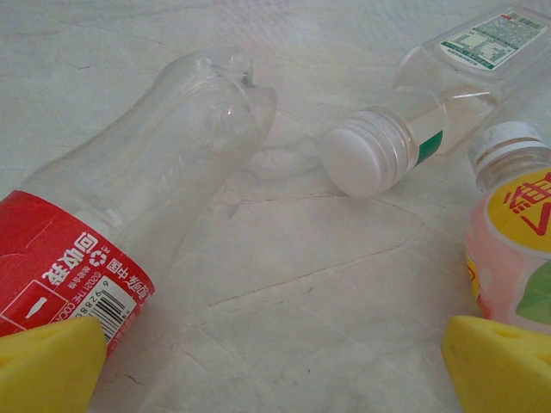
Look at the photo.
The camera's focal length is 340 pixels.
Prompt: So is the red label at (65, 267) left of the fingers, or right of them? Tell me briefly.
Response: For the red label at (65, 267), it's left.

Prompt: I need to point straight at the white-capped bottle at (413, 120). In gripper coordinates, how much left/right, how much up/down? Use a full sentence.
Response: The gripper should go 7.0 centimetres to the right and 3.8 centimetres up.

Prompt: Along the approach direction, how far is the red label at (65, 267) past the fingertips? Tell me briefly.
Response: Roughly 1.1 centimetres.

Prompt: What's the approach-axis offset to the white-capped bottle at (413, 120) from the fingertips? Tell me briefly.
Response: Still 9.9 centimetres.

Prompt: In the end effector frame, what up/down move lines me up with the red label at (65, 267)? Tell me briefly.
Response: Roughly 1.5 centimetres up.

